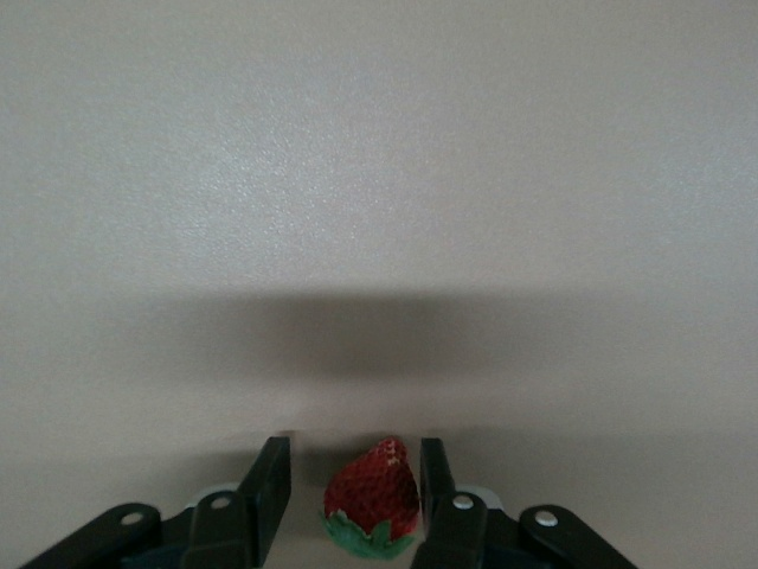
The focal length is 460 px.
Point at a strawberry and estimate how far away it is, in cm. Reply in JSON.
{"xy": [370, 518], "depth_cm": 13.8}
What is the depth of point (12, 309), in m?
0.149
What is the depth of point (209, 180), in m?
0.153
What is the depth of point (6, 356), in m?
0.150
